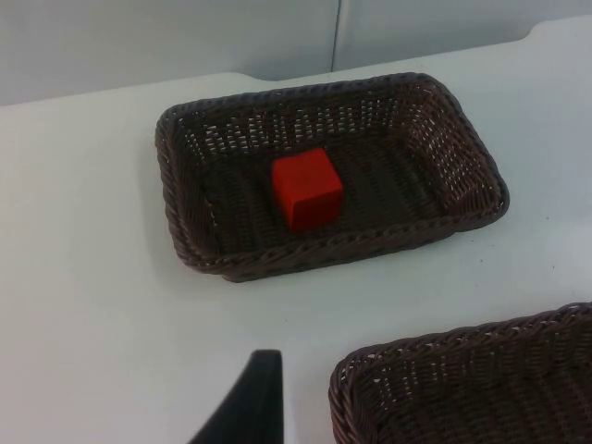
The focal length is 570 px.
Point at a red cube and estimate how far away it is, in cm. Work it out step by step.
Position in the image: (307, 184)
Opposite edges: (298, 155), (318, 226)
Span in pixels = sqrt((318 - 298)^2 + (226 - 155)^2) = 74 px
Actual span ≈ 6.8 cm
Distance from the camera = focal length * actual span / span in pixels = 570 * 6.8 / 74 = 52.4 cm
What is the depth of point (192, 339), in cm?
47.9
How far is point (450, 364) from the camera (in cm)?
43.4
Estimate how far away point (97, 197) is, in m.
0.560
